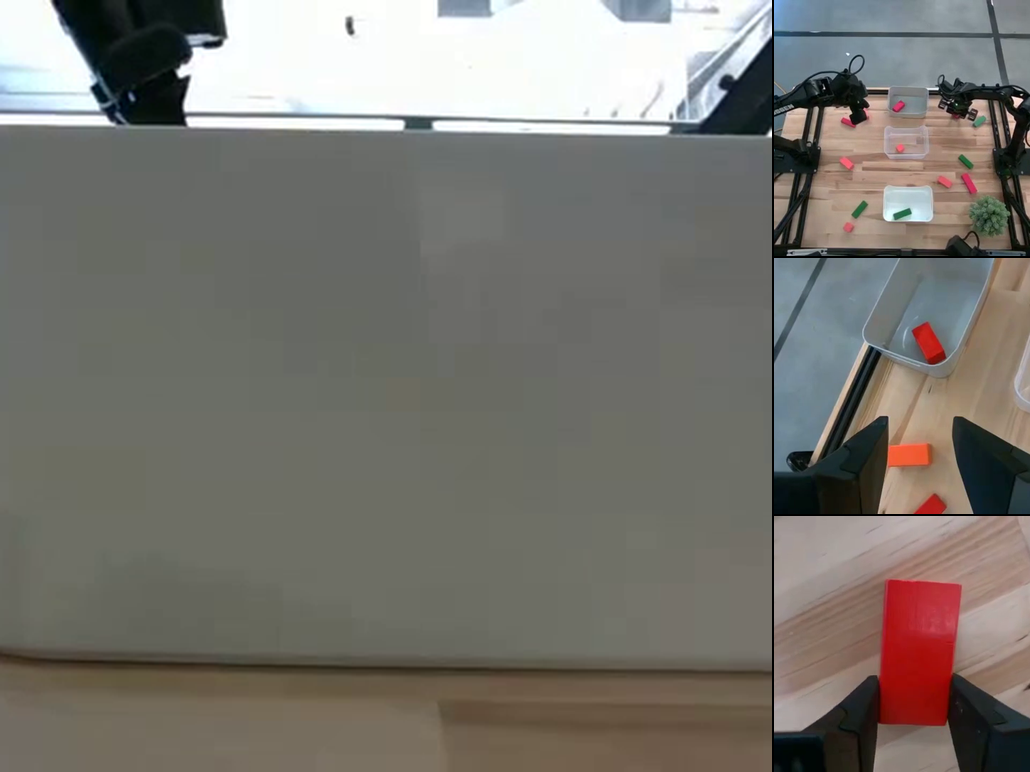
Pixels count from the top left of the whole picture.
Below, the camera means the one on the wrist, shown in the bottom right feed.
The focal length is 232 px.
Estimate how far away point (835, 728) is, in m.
0.060
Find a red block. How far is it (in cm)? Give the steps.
Location: (920, 637)
Edges: (913, 724), (923, 581)
Apparent size = sqrt((923 - 913)^2 + (724 - 581)^2) = 143 px
Real size ≈ 5.8 cm
Depth = focal length * real size / apparent size = 232 * 5.8 / 143 = 9.4 cm
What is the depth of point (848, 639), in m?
0.111
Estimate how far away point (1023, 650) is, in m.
0.116
